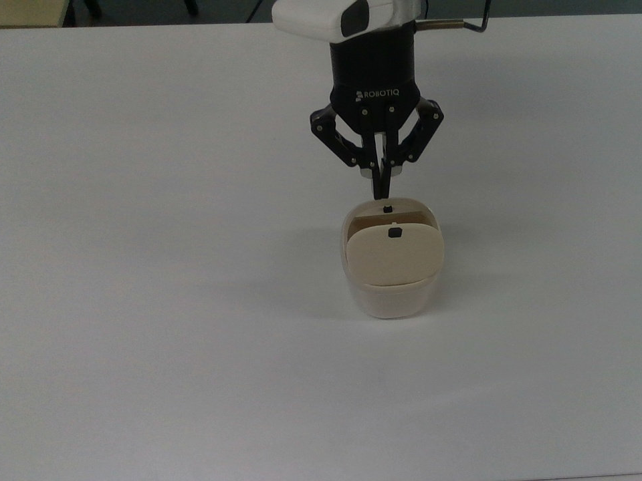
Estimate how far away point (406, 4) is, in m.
0.48
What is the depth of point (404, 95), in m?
0.55
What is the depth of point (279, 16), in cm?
45.8
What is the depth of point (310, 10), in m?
0.44
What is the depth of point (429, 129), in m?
0.57
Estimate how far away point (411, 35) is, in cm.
51.0
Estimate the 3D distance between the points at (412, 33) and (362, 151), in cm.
12.1
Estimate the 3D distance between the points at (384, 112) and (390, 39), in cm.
7.8
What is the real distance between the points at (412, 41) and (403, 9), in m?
0.04
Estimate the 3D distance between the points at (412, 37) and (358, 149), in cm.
12.6
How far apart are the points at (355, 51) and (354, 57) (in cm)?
0.6
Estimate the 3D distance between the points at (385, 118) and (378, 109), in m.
0.01
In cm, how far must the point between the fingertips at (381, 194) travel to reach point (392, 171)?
3.3
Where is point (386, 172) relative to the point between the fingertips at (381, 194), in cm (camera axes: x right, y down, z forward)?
0.6, -2.1, -2.7
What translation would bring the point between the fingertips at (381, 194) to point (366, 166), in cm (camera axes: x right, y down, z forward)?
-1.3, -2.5, -3.6
